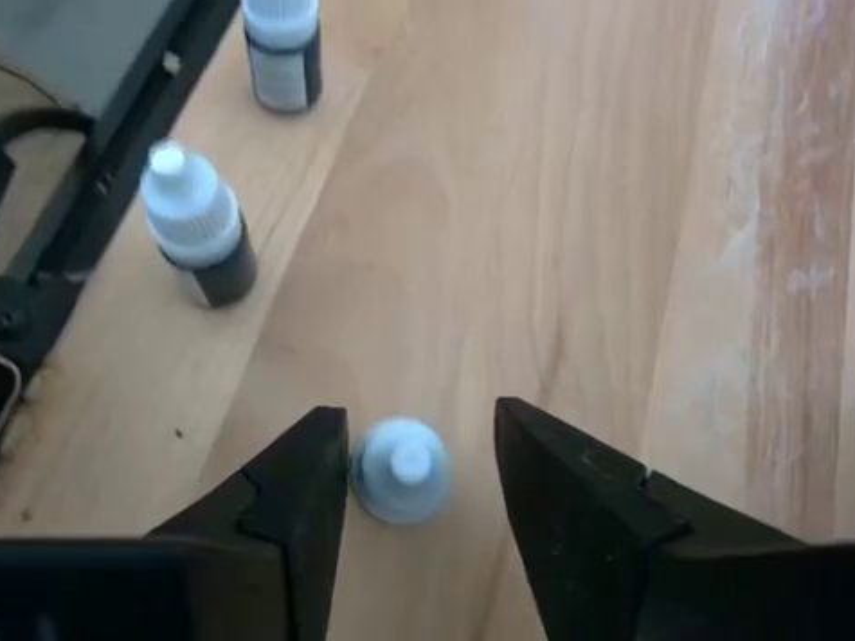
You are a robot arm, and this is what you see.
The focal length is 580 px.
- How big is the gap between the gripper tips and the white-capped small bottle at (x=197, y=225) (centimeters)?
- 5.5 cm
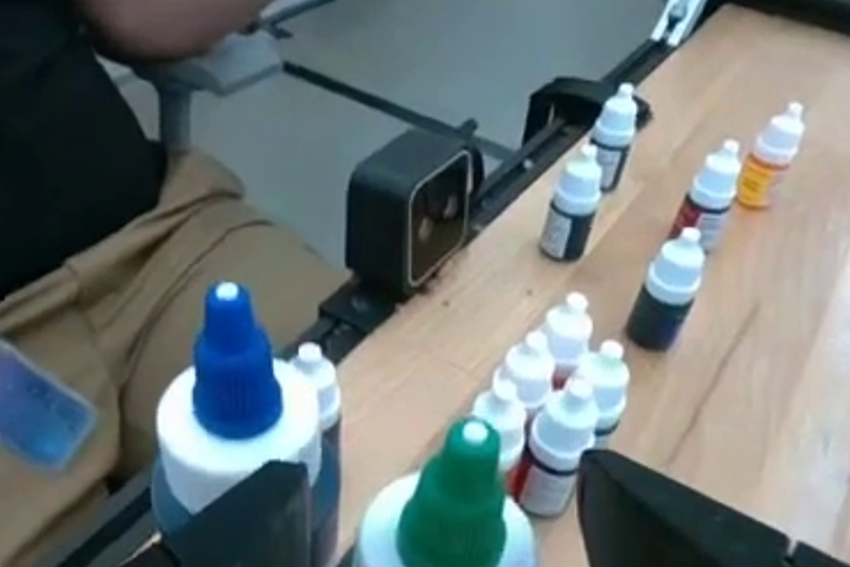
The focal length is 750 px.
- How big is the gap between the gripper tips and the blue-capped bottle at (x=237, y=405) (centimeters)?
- 3.4 cm
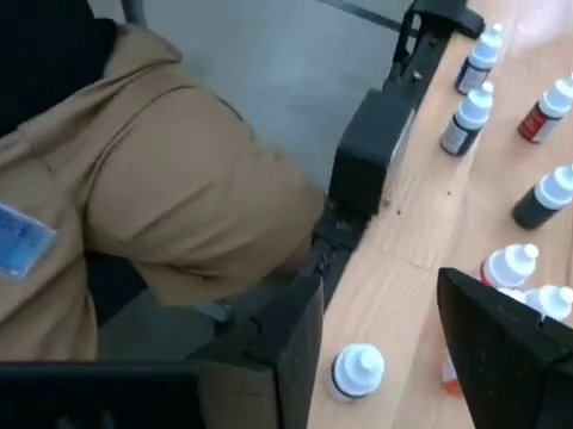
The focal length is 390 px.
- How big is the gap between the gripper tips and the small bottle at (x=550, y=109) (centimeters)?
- 19.2 cm
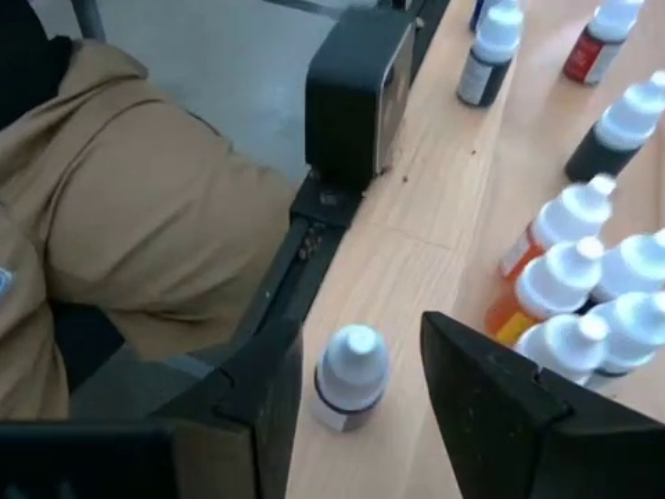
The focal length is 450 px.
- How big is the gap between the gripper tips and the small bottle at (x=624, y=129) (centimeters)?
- 12.7 cm
